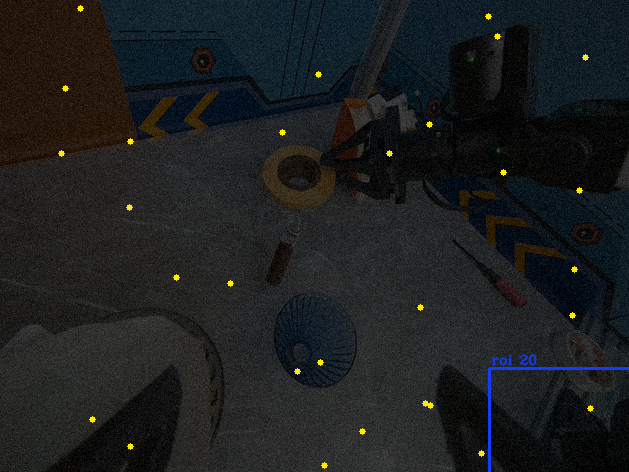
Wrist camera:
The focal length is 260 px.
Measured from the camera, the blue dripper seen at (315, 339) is 35cm away.
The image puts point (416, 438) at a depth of 34cm.
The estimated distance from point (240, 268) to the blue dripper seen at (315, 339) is 15cm.
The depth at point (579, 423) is 42cm.
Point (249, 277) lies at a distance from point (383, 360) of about 23cm.
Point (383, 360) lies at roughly 39cm from the camera.
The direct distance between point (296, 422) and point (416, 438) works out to 16cm.
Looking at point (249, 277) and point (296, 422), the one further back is point (249, 277).
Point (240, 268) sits 40cm from the camera.
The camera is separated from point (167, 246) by 39cm.
